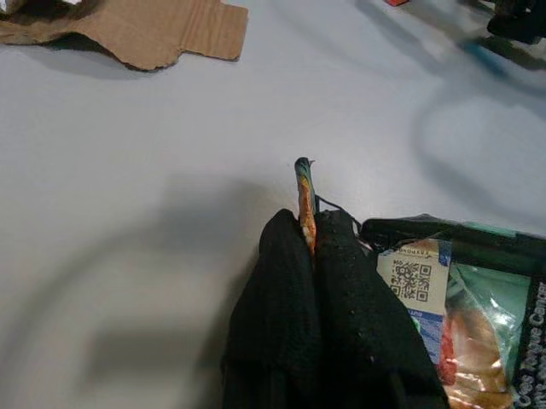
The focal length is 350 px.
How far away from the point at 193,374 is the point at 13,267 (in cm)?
6.4

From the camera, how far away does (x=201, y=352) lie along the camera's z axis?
0.10 metres

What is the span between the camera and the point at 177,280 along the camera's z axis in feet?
0.36

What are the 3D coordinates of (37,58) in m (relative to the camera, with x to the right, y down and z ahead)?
(-0.100, -0.063, 0.147)

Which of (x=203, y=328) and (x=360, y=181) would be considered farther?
(x=360, y=181)

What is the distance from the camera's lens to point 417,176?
0.15 meters

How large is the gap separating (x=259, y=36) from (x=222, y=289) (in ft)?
0.45

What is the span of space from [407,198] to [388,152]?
0.079 ft

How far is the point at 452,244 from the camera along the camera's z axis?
0.10 metres

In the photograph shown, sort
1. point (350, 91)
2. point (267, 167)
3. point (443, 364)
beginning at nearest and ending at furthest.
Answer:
point (443, 364), point (267, 167), point (350, 91)

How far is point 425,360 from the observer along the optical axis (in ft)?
0.20

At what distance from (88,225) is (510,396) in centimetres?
13.4

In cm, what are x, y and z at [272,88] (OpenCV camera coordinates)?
(0.1, -5.6, 16.3)

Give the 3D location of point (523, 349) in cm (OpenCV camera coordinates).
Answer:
(6.8, 3.9, 9.0)

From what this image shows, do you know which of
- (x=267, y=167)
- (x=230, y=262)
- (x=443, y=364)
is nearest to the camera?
(x=443, y=364)

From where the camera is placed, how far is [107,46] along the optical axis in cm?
14.6

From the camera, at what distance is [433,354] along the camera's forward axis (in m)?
0.09

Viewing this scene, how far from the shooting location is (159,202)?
12.3 cm

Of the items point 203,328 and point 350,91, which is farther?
point 350,91

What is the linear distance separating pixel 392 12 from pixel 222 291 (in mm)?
208

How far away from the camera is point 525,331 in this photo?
9.1 centimetres

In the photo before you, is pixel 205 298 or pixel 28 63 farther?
pixel 28 63
